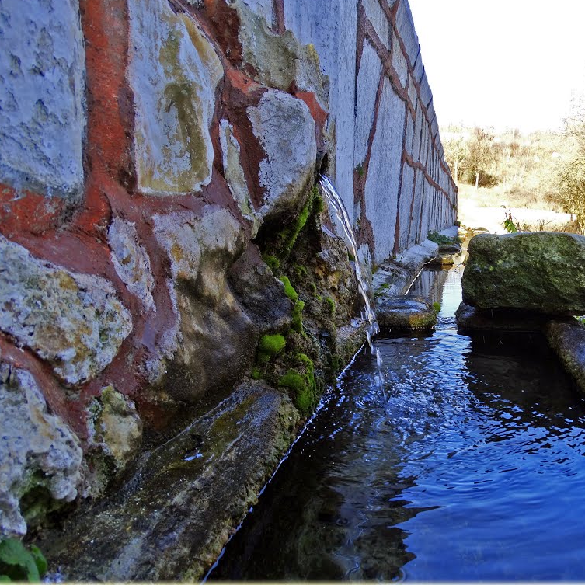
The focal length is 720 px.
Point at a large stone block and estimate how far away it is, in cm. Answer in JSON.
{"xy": [201, 306], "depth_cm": 131.2}
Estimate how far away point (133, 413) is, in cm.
115.3
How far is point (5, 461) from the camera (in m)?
0.971
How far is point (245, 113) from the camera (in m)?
1.464
